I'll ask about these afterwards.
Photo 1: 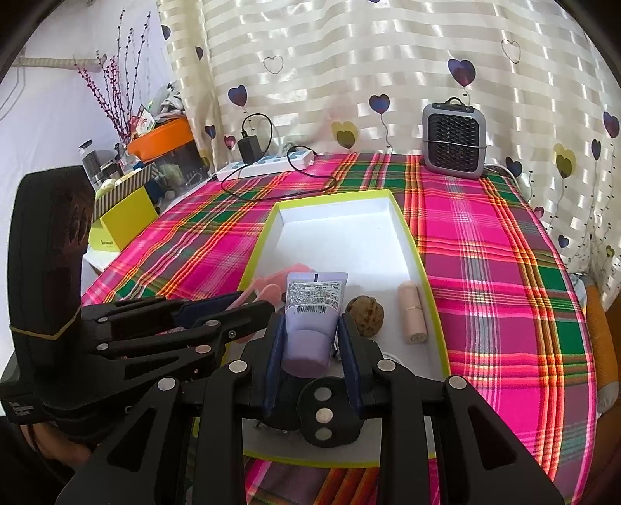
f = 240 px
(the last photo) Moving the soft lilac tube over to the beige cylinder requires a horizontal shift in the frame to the right.
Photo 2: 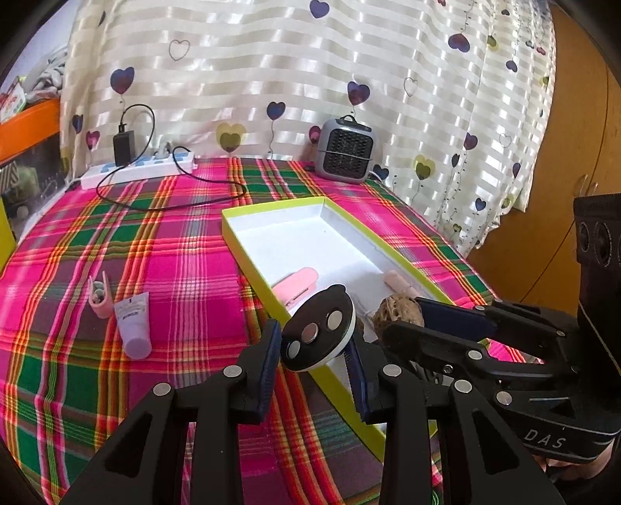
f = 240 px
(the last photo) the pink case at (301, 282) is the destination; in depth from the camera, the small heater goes closer
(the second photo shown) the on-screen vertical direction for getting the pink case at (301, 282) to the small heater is up
